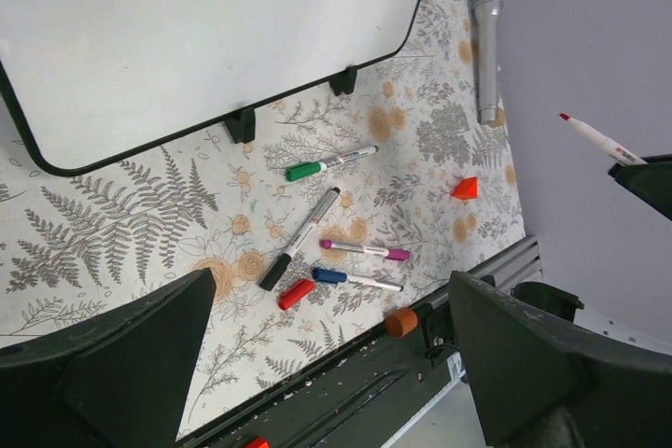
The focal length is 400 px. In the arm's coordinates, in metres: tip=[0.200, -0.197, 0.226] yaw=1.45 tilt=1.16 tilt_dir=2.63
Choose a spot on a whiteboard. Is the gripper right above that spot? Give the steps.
Whiteboard: at (131, 70)
Where the gripper would land: (143, 280)
Gap right in the image ≈ -0.036 m
Gap up in the image ≈ 0.133 m
Image right, in the arm's axes = (cos(yaw), sin(yaw)) = (cos(1.45), sin(1.45)) = (0.121, 0.993)
Image up, in the arm's axes = (-sin(yaw), cos(yaw)) = (-0.993, 0.121)
Move = gap right × image right + gap up × image up = -0.036 × (0.121, 0.993) + 0.133 × (-0.993, 0.121) = (-0.136, -0.020) m
New position = tip + move = (0.200, -0.197) + (-0.136, -0.020) = (0.064, -0.217) m
Distance to move = √((-0.136)² + (-0.020)²) = 0.137 m
Lined up (within 0.02 m)? 0.137 ≥ 0.02, so no
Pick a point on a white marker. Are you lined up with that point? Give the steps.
White marker: at (611, 148)
Where the gripper would land: (143, 280)
Gap right in the image ≈ 0.224 m
Gap up in the image ≈ 0.094 m
Image right, in the arm's axes = (cos(yaw), sin(yaw)) = (cos(1.45), sin(1.45)) = (0.121, 0.993)
Image up, in the arm's axes = (-sin(yaw), cos(yaw)) = (-0.993, 0.121)
Move = gap right × image right + gap up × image up = 0.224 × (0.121, 0.993) + 0.094 × (-0.993, 0.121) = (-0.066, 0.234) m
New position = tip + move = (0.200, -0.197) + (-0.066, 0.234) = (0.134, 0.037) m
Distance to move = √((-0.066)² + 0.234²) = 0.243 m
Lined up (within 0.02 m)? 0.243 ≥ 0.02, so no
